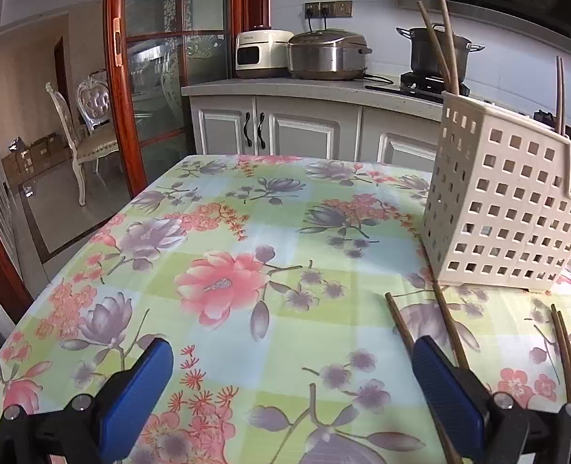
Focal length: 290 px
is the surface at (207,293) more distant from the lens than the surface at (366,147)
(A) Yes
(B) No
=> (B) No
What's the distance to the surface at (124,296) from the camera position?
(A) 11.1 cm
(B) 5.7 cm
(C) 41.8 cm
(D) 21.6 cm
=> (D) 21.6 cm
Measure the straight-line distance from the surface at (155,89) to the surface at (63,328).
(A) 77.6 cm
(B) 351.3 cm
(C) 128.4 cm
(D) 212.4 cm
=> (C) 128.4 cm
